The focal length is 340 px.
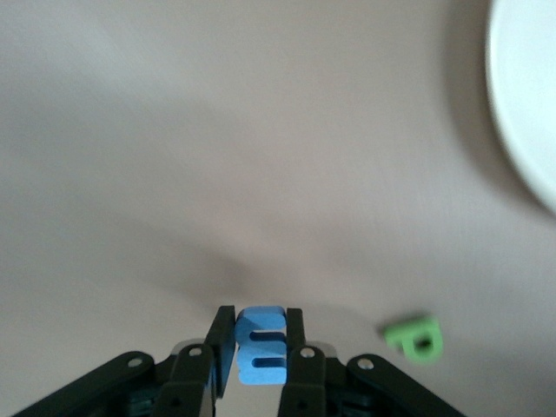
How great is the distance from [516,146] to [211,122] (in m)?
0.15

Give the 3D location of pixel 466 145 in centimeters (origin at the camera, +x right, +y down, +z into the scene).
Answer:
(10.3, -3.7, 18.4)

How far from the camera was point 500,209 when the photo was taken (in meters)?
0.19

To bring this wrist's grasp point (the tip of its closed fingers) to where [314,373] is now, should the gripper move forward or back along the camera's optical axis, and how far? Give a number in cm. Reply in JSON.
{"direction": "back", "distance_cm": 5.9}

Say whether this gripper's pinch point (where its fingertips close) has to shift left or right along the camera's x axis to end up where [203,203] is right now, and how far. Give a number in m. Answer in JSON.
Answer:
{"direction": "left", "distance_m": 0.033}

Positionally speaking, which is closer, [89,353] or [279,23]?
[279,23]

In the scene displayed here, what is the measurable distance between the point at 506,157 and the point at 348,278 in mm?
111

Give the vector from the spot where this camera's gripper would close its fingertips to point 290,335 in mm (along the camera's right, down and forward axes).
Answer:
(14, -13, -31)

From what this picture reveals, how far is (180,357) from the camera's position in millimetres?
115

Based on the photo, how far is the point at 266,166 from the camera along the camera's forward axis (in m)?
0.19

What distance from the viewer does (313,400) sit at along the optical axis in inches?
3.41

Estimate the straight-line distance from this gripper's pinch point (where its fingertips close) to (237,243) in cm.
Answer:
5.5

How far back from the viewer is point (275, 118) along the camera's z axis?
0.600 feet

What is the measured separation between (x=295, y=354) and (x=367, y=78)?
0.467ft

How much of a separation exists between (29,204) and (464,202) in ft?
0.81

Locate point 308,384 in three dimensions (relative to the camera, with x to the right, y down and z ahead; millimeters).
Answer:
(8, 49, 95)

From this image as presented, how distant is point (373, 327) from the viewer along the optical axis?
0.20 metres

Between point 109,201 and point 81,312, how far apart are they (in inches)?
2.80

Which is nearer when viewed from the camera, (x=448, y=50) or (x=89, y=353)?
(x=448, y=50)

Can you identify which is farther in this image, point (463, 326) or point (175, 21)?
point (463, 326)

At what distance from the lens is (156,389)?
0.346 ft

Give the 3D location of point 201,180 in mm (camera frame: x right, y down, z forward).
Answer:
(-44, -18, 188)

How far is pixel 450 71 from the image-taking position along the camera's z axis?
17.8 cm

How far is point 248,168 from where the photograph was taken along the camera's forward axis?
0.19 m

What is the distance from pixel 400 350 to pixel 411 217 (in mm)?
82
